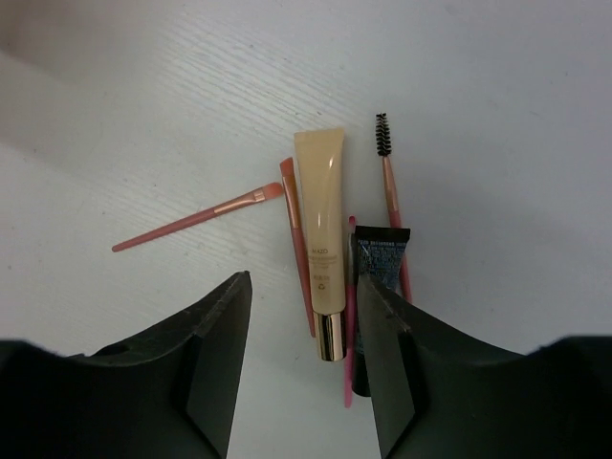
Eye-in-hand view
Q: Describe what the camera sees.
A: Several cosmetic items lie on a plain, pale surface, including two tubes, some slim brushes and other thin sticks. Most are grouped together near the middle, while one brush lies off to the left. Two dark gripper fingers reach in from the bottom of the view.
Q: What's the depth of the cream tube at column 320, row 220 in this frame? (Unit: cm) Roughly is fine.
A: 19 cm.
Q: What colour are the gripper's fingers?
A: The gripper's fingers are black.
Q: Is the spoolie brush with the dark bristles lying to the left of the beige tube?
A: No, the spoolie brush is lying to the right of the beige tube.
